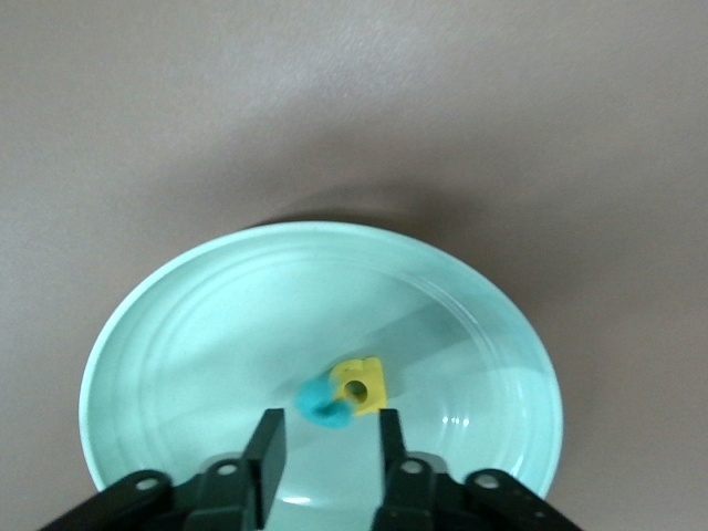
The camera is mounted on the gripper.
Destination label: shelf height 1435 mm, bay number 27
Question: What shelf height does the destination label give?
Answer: 1435 mm

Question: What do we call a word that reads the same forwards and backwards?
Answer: It is called a palindrome.

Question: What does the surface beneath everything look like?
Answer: It is a plain, smooth, greyish-brown surface.

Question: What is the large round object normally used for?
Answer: It is normally used for serving or holding food.

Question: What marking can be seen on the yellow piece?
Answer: It has a round, dark hole or hollow in it.

Question: How far does the camera sit from the green plate at 221,321?
Answer: 181 mm

